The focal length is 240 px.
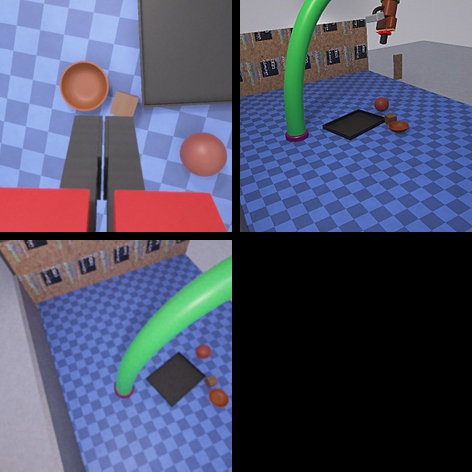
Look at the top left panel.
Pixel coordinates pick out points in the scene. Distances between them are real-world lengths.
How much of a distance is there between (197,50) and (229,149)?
0.550 feet

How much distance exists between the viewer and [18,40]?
40.6 centimetres

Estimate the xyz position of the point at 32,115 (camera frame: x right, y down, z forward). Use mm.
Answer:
(-151, 0, 425)

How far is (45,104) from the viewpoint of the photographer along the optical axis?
42.0cm

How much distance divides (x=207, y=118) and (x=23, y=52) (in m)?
0.331

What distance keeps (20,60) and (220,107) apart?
34.4 cm

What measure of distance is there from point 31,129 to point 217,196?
343 millimetres

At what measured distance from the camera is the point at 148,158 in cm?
41.9

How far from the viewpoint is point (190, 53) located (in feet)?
1.255

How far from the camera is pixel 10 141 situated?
1.435 feet

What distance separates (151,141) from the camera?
41.4cm

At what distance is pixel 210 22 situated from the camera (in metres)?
0.373

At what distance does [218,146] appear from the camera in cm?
34.9

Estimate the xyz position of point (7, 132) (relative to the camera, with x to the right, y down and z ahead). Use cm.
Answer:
(-20.1, 3.0, 43.5)

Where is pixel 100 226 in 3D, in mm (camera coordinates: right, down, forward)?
(-29, 206, 448)

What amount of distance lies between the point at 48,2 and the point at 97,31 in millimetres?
96

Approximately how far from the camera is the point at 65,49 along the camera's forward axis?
40.1 cm
